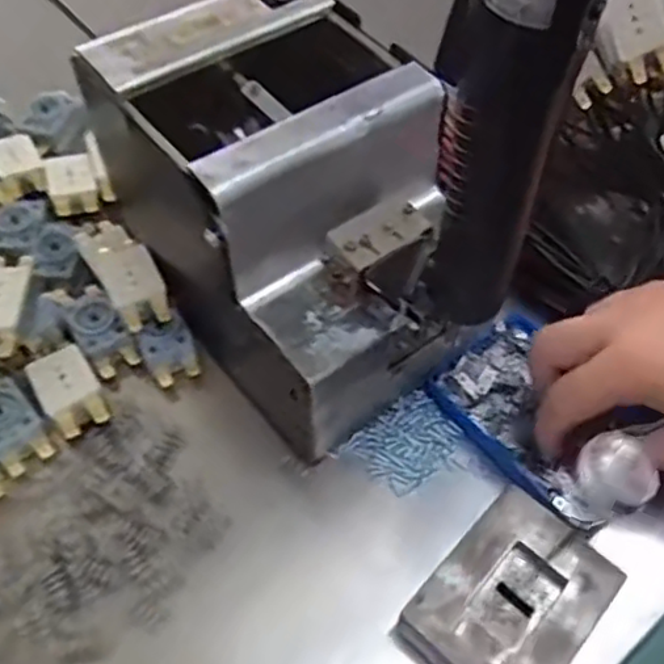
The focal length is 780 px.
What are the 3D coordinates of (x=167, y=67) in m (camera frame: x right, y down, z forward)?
(-0.075, -0.121, 0.358)

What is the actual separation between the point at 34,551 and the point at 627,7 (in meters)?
0.389

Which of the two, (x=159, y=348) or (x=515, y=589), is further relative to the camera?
(x=159, y=348)

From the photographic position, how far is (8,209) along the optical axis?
47.9 centimetres

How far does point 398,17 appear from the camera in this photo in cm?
48.0

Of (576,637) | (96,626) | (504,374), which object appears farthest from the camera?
(504,374)

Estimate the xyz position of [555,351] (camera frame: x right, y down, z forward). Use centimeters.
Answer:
(10.8, 0.9, 36.9)

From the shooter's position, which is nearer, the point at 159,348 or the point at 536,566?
the point at 536,566

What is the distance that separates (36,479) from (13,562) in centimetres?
4.0

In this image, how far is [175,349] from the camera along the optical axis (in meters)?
0.424

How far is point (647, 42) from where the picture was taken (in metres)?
0.382

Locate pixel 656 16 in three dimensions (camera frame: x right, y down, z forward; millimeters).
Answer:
(170, -165, 386)

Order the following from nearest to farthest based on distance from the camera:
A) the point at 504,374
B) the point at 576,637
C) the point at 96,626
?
1. the point at 576,637
2. the point at 96,626
3. the point at 504,374

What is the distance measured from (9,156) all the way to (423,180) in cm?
26.6

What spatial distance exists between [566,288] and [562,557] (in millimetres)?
155

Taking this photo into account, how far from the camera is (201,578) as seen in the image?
1.224ft

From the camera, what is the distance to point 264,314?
1.149 feet

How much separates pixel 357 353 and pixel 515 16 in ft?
0.562

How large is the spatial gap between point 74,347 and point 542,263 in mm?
255

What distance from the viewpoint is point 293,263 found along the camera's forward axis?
36.7 centimetres

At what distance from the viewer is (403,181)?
1.316ft

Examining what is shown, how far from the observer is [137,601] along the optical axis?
0.354 m

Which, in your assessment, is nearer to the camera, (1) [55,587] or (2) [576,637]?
(2) [576,637]
